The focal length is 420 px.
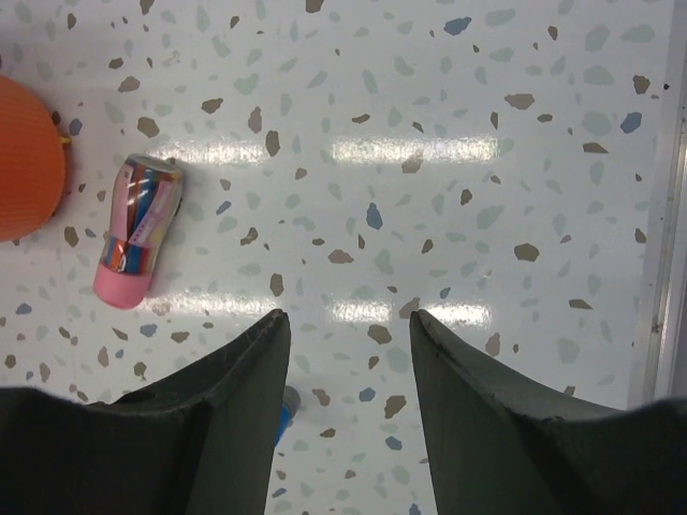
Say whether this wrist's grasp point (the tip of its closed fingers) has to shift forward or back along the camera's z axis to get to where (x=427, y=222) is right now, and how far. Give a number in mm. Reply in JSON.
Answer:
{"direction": "forward", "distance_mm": 190}

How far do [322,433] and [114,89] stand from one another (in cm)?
35.6

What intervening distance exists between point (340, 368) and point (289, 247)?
0.380 feet

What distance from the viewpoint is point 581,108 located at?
308mm

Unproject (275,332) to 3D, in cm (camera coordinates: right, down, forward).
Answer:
(-2.2, 1.9, 11.9)

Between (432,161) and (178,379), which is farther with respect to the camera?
(432,161)

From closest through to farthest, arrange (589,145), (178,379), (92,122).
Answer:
1. (178,379)
2. (589,145)
3. (92,122)

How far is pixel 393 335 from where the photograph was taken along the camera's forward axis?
361 mm

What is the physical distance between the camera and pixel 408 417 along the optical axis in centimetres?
37.2

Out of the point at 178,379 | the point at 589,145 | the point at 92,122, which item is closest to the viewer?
the point at 178,379

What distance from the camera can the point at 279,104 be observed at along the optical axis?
34.1 centimetres

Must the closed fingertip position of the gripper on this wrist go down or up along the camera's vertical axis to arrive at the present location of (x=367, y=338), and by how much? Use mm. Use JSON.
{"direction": "down", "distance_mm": 46}

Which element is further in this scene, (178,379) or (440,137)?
(440,137)

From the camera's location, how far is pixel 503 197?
1.075ft

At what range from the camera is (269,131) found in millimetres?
346

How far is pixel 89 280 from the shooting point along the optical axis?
397mm

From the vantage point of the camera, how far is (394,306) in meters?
0.356

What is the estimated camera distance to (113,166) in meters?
0.373

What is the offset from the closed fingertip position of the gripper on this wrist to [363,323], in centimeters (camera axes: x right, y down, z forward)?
(1.1, 3.3, 21.4)

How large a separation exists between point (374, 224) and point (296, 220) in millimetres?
65

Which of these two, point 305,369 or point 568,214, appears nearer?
point 568,214

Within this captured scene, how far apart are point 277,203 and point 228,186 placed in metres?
0.046

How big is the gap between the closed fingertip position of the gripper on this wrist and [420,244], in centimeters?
20.5

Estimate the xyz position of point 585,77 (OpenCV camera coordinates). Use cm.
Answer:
(17.0, -13.6, 30.4)

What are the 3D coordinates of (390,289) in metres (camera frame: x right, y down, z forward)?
(0.032, 0.021, 0.354)

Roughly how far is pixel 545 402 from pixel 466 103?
0.976 ft

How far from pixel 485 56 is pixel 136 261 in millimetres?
318
